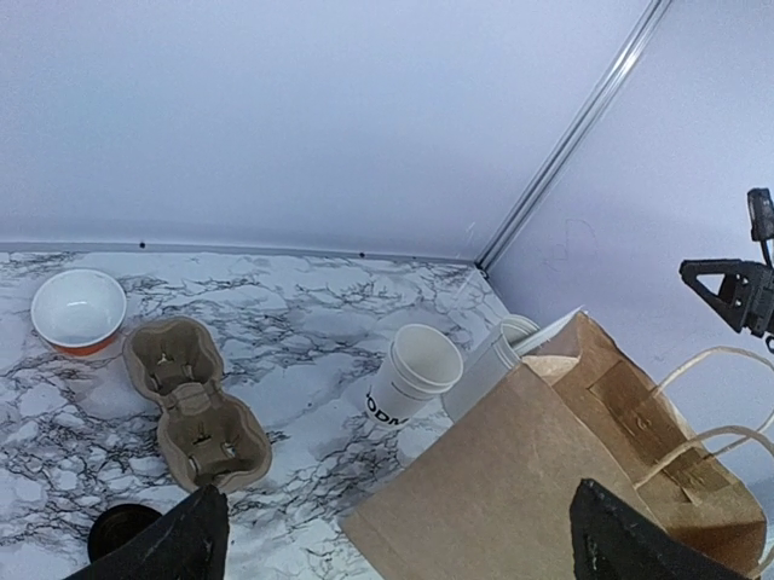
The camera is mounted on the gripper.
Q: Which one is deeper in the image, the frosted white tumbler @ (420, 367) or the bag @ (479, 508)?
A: the frosted white tumbler
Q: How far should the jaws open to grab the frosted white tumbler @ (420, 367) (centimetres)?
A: around 7.2 centimetres
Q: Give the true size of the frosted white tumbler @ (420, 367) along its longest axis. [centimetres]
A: around 13.6 centimetres
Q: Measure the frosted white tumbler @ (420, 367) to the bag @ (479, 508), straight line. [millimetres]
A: around 227 millimetres
